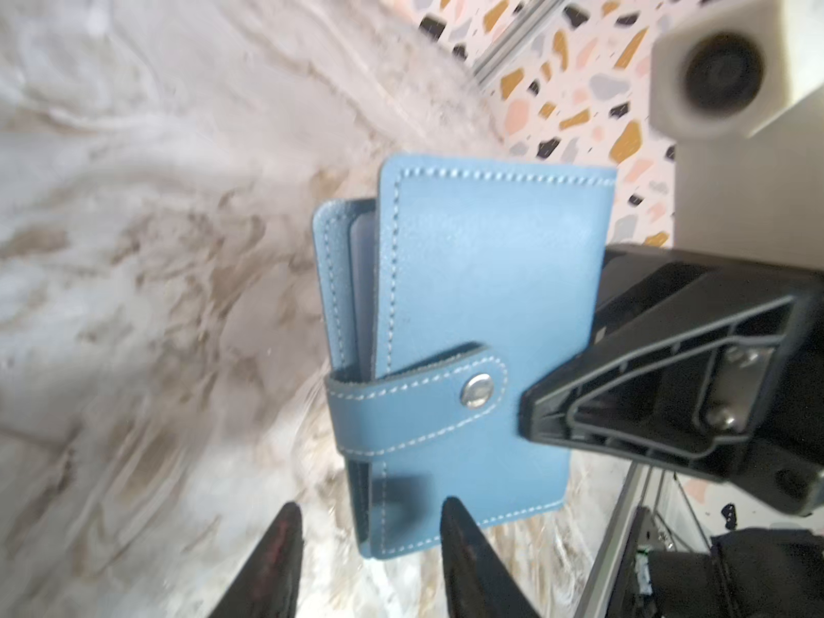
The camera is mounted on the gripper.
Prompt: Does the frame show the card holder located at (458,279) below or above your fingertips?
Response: In the frame, the card holder located at (458,279) is above the fingertips.

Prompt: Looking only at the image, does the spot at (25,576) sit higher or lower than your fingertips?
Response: The spot at (25,576) is lower in the image.

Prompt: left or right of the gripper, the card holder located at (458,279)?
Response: Looks like right.

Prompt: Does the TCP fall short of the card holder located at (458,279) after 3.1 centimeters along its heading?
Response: no

